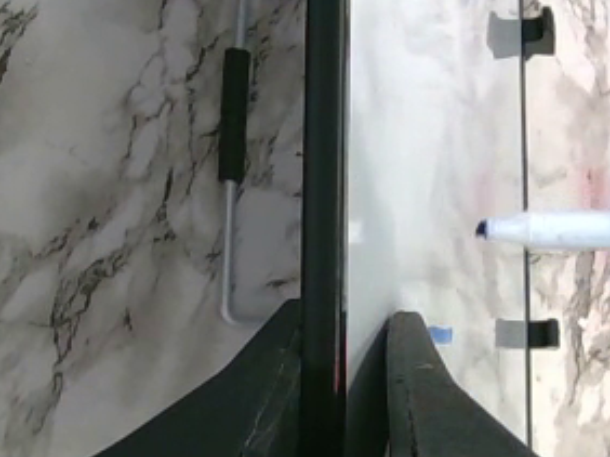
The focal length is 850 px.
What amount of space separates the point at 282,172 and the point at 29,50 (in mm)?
107

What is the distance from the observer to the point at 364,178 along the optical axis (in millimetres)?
128

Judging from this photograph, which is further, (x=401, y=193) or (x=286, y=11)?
(x=286, y=11)

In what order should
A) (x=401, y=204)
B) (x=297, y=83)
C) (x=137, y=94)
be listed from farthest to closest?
(x=297, y=83) → (x=137, y=94) → (x=401, y=204)

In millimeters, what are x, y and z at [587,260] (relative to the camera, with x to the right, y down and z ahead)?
(155, 18, 454)

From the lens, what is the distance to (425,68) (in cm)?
16.9

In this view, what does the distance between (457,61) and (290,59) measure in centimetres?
17.3

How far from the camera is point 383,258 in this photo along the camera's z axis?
138 millimetres

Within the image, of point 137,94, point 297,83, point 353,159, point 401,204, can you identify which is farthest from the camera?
point 297,83

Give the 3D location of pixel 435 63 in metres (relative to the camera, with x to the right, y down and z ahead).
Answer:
(0.028, -0.035, 0.178)

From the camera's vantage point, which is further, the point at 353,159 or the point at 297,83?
the point at 297,83

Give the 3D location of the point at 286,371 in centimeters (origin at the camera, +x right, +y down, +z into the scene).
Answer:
(-0.2, 1.9, 11.2)

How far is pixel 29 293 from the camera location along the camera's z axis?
293mm

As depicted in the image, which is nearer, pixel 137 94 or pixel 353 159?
pixel 353 159

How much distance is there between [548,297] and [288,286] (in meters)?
0.159

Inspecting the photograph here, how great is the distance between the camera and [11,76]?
0.297m

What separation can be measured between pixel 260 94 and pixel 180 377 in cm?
11.8

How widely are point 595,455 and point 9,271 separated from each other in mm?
314

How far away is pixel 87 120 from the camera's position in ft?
1.016

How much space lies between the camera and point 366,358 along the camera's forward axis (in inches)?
4.90

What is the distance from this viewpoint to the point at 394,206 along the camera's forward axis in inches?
5.73

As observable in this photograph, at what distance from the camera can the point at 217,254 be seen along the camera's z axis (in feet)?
1.089

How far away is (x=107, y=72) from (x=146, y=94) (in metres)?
0.016
